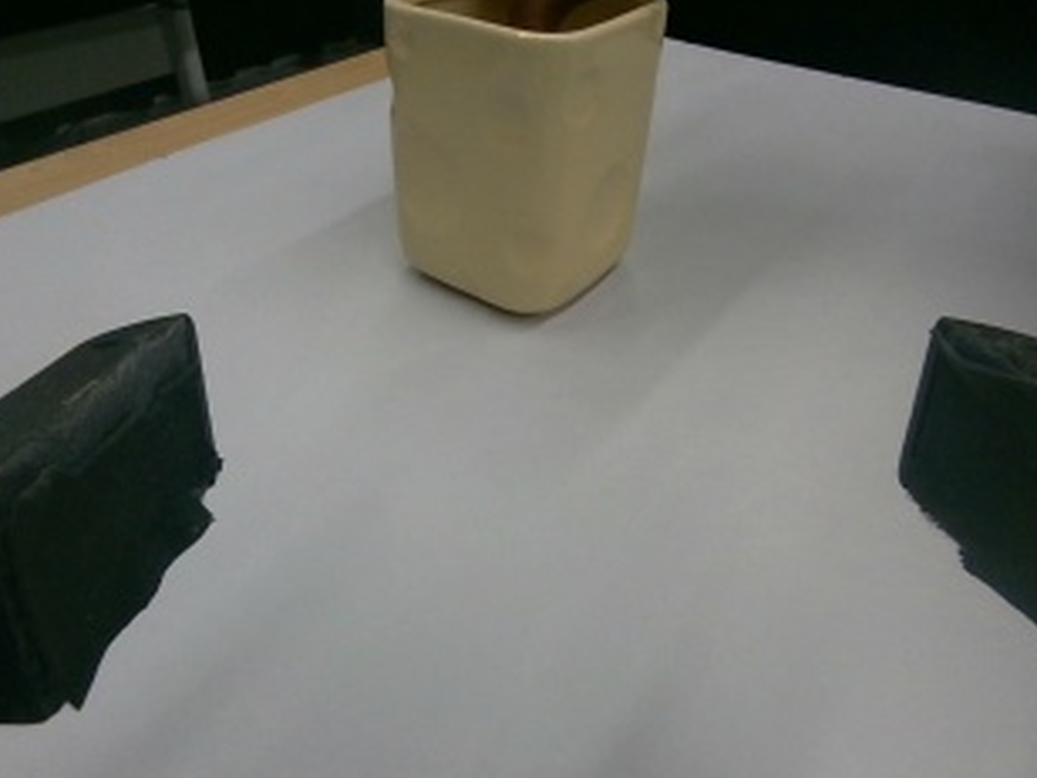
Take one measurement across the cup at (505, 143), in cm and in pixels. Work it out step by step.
Actual size ≈ 9.9 cm
Opposite edges: (392, 143), (648, 143)
Apparent size = 648 - 392 = 256 px
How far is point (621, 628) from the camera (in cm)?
19.4
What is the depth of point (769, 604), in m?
0.201
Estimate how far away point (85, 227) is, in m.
0.343
